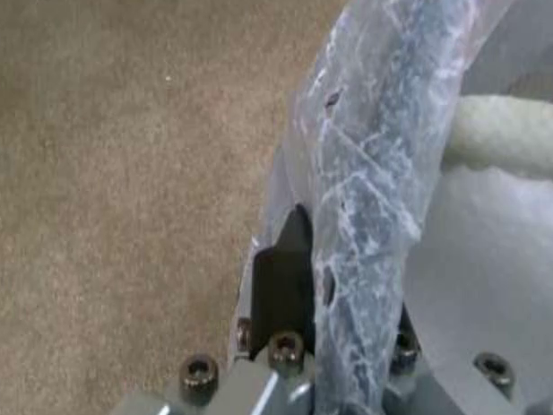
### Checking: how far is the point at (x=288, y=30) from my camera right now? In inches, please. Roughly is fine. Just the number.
23

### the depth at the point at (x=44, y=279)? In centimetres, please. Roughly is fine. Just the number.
42

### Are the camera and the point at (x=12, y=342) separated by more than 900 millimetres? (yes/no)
no

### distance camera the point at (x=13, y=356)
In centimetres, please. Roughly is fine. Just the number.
39

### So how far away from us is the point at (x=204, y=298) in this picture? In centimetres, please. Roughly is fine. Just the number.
42

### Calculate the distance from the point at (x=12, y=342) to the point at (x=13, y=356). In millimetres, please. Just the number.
11

